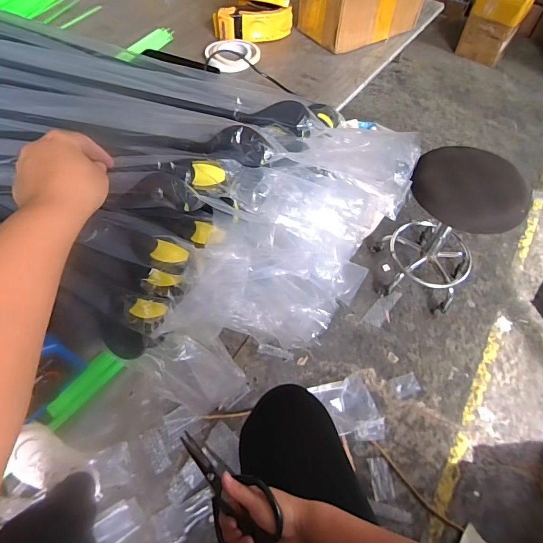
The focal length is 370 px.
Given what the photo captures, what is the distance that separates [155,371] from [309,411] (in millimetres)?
336

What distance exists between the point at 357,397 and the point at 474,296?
54.1 cm

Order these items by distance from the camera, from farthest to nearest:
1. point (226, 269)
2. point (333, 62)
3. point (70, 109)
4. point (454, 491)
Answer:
point (454, 491) > point (333, 62) > point (70, 109) > point (226, 269)

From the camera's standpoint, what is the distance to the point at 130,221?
0.389 m

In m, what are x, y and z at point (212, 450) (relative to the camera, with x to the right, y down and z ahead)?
(-0.158, 0.485, 1.073)

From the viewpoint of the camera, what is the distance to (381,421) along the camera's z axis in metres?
1.070

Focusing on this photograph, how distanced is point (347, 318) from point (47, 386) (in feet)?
3.337

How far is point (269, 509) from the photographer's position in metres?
0.461

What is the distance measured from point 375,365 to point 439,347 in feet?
0.698

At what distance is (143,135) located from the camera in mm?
417

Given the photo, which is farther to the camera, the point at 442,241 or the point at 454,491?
the point at 442,241

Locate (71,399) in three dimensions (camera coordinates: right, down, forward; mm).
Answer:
(-483, 306, 960)

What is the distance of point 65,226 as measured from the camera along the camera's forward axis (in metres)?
0.287

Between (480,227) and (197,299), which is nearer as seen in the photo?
(197,299)

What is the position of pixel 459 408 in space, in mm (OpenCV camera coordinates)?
(538, 385, 1064)

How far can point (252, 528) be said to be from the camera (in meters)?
0.467

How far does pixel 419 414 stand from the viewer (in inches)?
42.44

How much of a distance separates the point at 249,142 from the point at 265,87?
37.6 cm

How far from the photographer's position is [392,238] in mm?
1250

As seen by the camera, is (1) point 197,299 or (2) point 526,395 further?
(2) point 526,395

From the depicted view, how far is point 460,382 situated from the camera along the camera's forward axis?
111.0 cm

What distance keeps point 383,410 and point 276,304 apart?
2.765ft

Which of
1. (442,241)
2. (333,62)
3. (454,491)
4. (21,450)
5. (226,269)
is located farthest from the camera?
(442,241)
